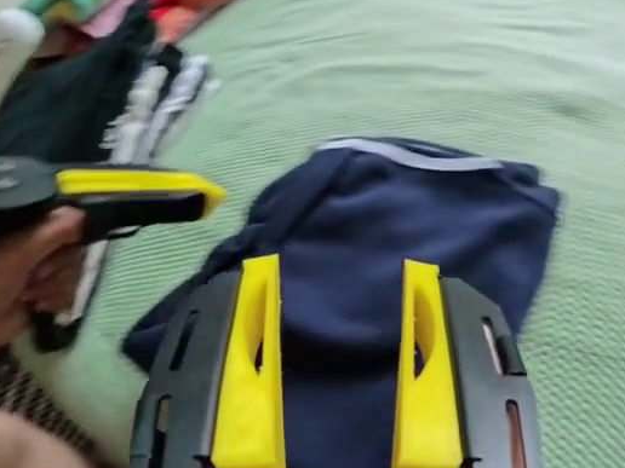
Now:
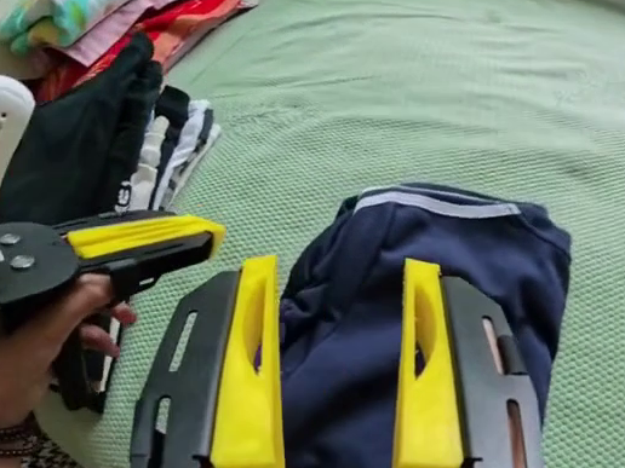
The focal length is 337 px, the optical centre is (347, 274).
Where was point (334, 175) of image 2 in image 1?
[318, 116]
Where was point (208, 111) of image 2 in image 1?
[205, 66]
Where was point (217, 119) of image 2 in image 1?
[216, 75]
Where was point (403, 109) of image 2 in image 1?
[393, 58]
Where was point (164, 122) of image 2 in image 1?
[160, 73]
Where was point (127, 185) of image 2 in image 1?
[115, 124]
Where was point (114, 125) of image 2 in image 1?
[108, 70]
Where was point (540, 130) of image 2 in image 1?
[535, 74]
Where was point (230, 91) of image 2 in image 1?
[233, 53]
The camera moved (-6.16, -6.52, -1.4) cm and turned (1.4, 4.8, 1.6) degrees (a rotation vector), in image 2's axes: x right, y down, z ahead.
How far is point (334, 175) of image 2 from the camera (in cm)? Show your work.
Match in image 1: (318, 116)
Lens distortion: too large to triangulate
Depth by eye ≈ 41.3 cm
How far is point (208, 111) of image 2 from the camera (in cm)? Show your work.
Match in image 1: (205, 66)
Lens distortion: too large to triangulate
Depth by eye ≈ 44.3 cm
